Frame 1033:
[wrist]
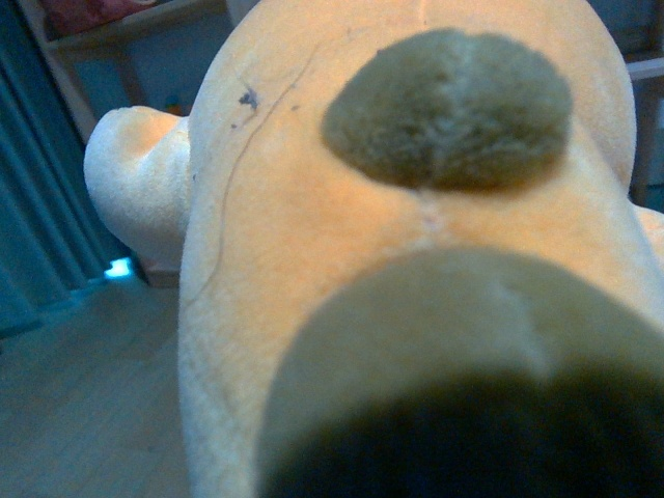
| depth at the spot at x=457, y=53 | 0.070 metres. |
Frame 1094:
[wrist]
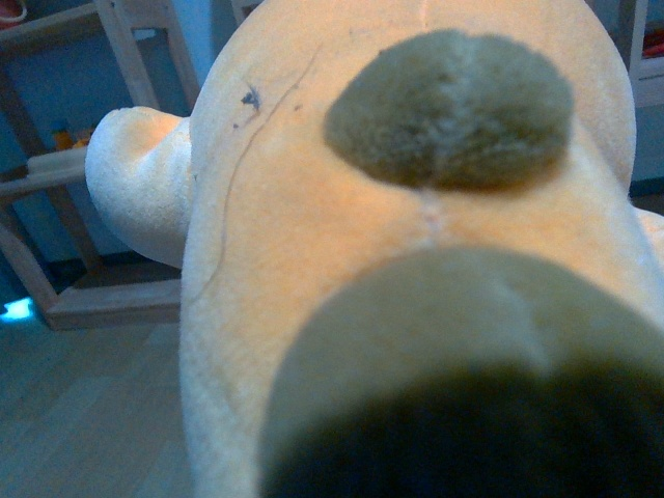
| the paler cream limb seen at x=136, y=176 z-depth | 0.118 metres. |
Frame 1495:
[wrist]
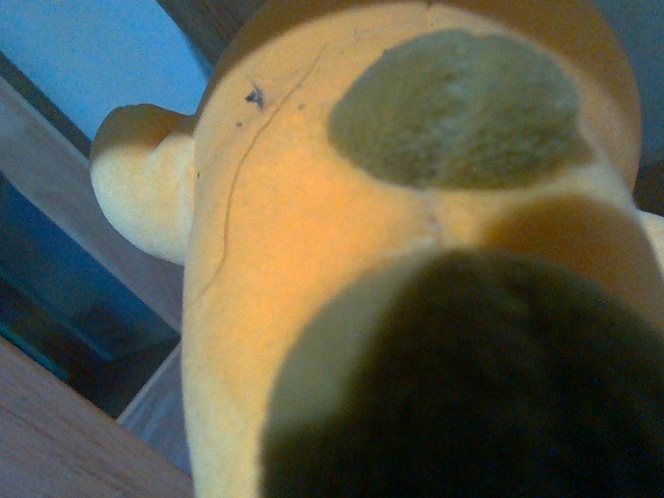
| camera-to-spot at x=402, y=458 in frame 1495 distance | 0.067 metres. |
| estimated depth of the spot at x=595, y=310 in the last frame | 0.076 metres. |
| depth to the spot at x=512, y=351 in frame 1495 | 0.071 metres. |
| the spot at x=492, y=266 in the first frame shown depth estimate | 0.064 metres. |
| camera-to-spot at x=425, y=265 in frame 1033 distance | 0.065 metres. |
